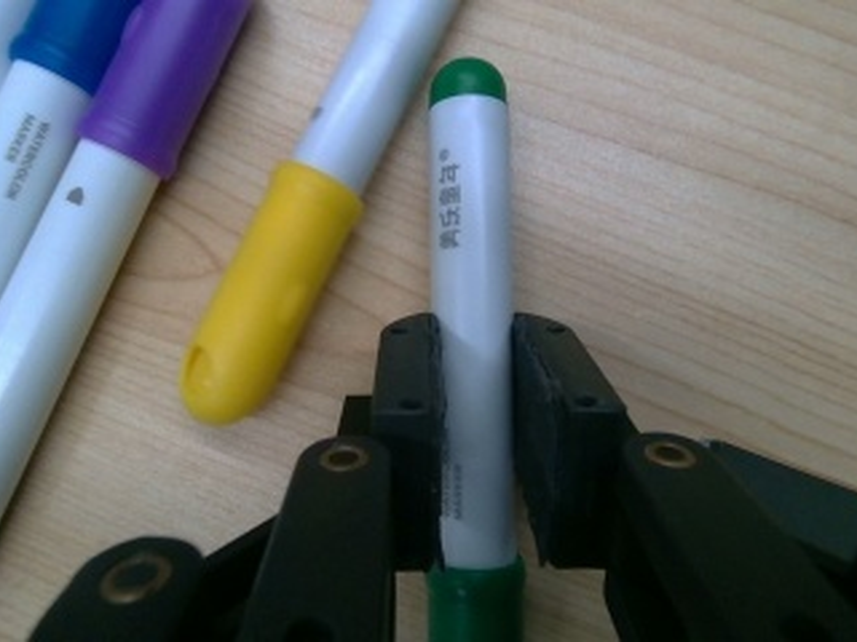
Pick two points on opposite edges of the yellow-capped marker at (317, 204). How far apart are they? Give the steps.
Real span ~ 1.7 cm
Endpoints: (271, 182), (357, 224)
Span in the image = sqrt((357 - 271)**2 + (224 - 182)**2) = 96 px
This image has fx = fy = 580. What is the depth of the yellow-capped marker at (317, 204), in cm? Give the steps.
Distance from the camera = focal length * real span / span in the image = 580 * 1.7 / 96 = 10.3 cm
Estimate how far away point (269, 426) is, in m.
0.111
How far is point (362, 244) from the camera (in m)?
0.115
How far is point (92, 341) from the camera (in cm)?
11.2
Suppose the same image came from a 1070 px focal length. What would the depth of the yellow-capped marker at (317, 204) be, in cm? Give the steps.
Distance from the camera = focal length * real span / span in the image = 1070 * 1.7 / 96 = 18.9 cm
